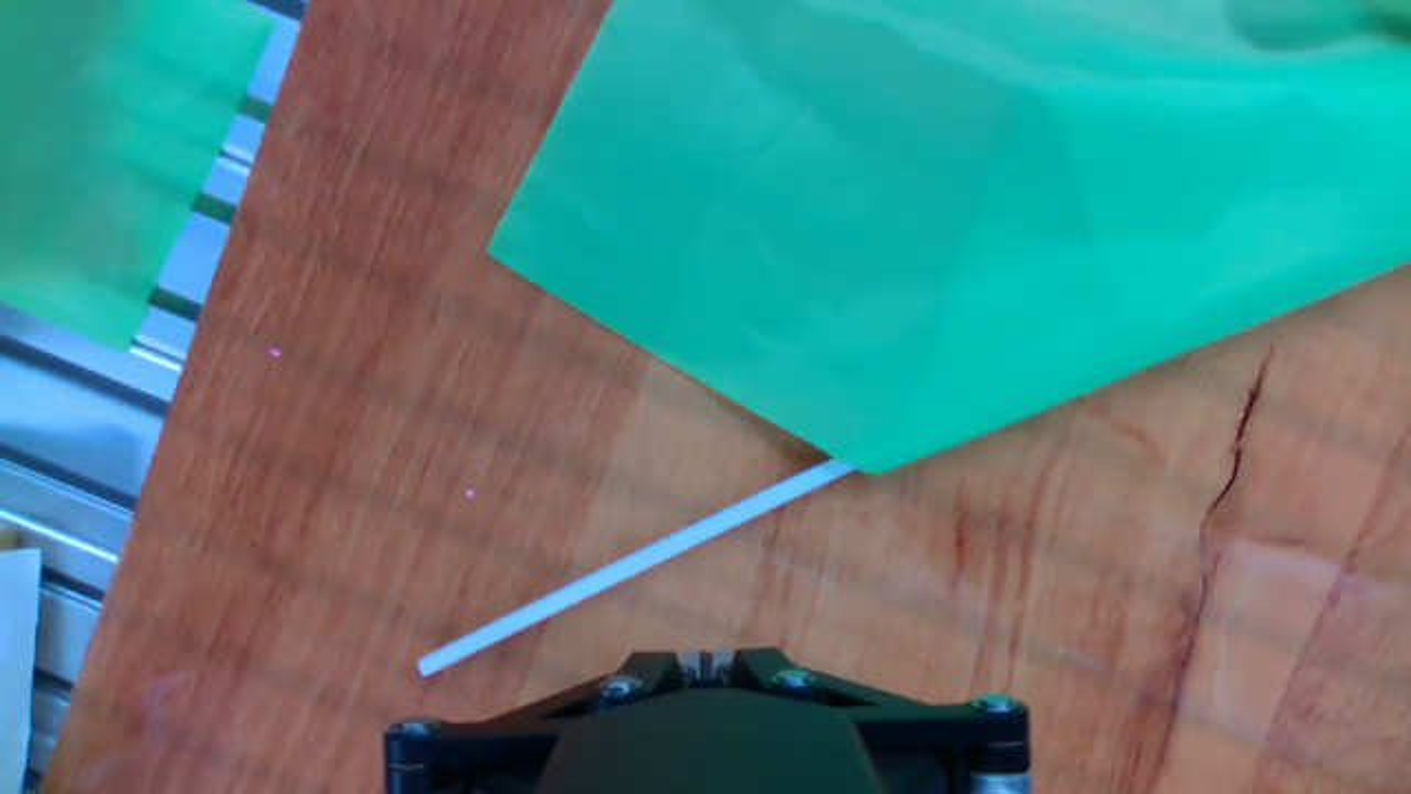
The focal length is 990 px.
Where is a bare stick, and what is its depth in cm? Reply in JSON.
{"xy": [629, 567], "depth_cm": 38.2}
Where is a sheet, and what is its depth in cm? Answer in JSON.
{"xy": [968, 221], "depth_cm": 36.4}
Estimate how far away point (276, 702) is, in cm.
39.2
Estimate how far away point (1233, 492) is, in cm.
37.7
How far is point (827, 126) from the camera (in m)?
0.367
